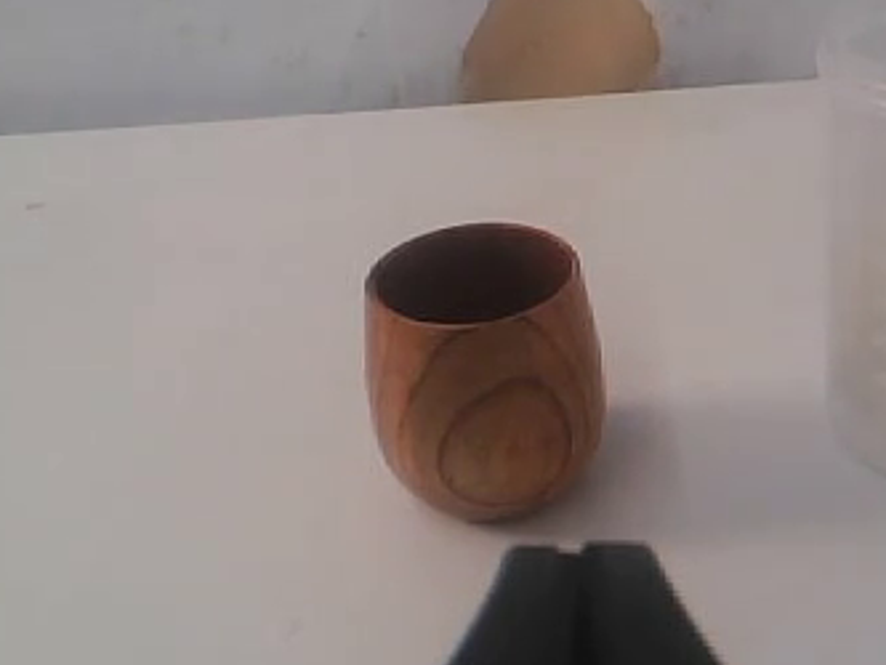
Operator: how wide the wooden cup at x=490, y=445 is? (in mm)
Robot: 69 mm
